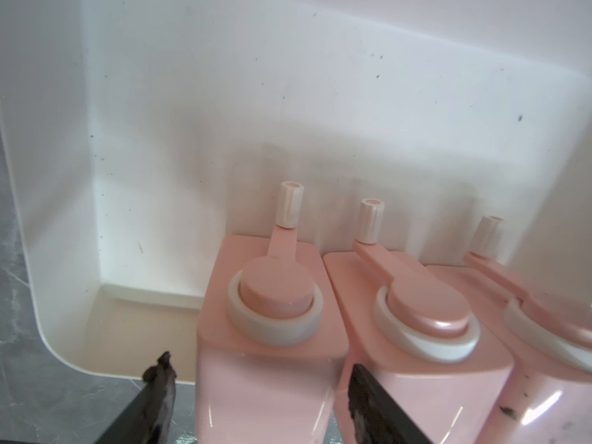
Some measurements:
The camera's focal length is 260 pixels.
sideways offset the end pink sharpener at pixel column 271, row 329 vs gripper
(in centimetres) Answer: right by 0.2
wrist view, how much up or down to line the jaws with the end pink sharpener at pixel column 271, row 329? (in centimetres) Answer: up by 2.3
